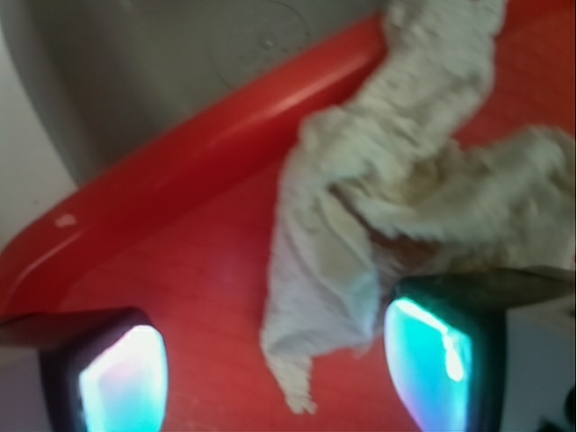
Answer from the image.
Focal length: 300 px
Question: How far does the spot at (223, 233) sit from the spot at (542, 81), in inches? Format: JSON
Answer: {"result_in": 4.0}

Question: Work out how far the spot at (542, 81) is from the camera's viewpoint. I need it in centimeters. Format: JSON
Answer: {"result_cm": 7.7}

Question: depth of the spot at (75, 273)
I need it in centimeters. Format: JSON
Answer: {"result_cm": 8.0}

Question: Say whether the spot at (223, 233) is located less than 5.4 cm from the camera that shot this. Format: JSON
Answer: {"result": false}

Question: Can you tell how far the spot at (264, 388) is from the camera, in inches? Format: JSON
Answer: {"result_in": 3.3}

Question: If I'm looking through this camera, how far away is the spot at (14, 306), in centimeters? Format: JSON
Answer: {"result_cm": 7.3}

